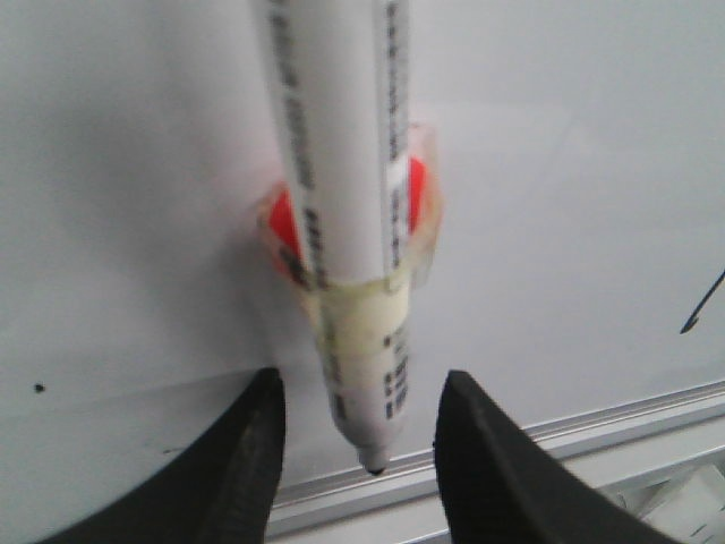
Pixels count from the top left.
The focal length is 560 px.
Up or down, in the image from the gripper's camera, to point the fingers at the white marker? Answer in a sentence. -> The gripper, to aim squarely at the white marker, must move in the image up.
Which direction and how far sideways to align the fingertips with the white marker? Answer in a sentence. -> With respect to the gripper tips, the lateral displacement of the white marker is 0.3 centimetres left.
